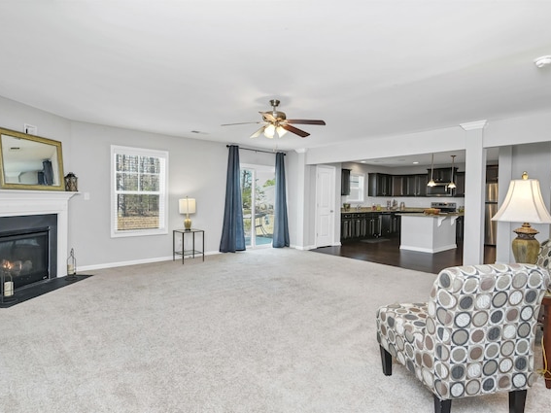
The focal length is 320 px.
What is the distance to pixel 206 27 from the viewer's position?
231 cm

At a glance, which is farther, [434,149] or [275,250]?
[275,250]

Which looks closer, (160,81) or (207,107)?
(160,81)

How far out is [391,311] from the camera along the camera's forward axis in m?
2.23

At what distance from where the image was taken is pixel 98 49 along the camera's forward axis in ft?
8.72

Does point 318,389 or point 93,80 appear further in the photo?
point 93,80

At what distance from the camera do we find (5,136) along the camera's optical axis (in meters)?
3.97

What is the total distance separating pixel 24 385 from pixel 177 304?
1692 mm

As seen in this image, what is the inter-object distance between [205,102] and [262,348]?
2.98m

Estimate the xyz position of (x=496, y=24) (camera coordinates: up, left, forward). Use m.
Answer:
(1.26, -1.53, 2.24)

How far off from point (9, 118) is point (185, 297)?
321cm

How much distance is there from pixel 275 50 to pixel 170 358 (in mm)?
2615

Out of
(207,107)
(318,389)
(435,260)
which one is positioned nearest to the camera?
(318,389)

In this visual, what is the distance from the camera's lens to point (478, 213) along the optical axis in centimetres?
488

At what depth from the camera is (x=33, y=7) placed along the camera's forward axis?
208 centimetres

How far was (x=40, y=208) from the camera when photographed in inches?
179

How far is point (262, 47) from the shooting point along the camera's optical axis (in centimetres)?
259

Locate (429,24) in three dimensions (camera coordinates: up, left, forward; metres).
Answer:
(1.27, -1.07, 2.25)

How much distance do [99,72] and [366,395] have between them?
362 cm

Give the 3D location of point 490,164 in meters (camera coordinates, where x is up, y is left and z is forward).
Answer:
(1.18, -6.08, 9.13)

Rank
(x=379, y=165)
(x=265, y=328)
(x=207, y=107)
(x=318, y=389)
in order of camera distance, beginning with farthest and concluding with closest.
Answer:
(x=379, y=165)
(x=207, y=107)
(x=265, y=328)
(x=318, y=389)

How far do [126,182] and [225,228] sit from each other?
2.23 metres

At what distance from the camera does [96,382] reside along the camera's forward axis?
217cm
